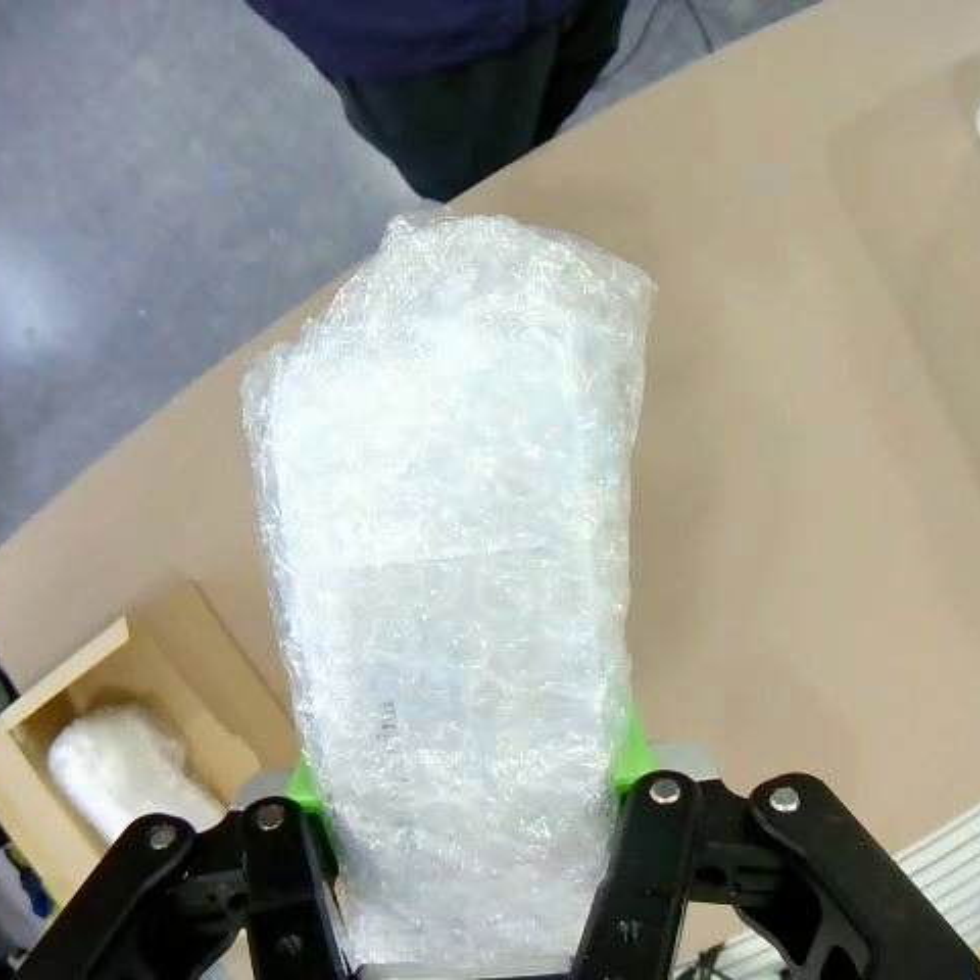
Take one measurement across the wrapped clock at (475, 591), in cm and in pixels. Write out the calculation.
Actual size ≈ 5.5 cm
Edge pixels: (270, 580), (626, 600)
Size in pixels = √((626 - 270)² + (600 - 580)²) = 357 px
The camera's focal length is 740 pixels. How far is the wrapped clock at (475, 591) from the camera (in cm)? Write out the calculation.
Distance from the camera = focal length × actual size / size in pixels = 740 × 5.5 / 357 = 11.4 cm
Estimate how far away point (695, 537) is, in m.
0.470
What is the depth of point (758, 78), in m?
0.409
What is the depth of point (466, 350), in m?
0.102
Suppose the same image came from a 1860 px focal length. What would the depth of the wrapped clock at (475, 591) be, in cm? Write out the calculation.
Distance from the camera = focal length × actual size / size in pixels = 1860 × 5.5 / 357 = 28.7 cm
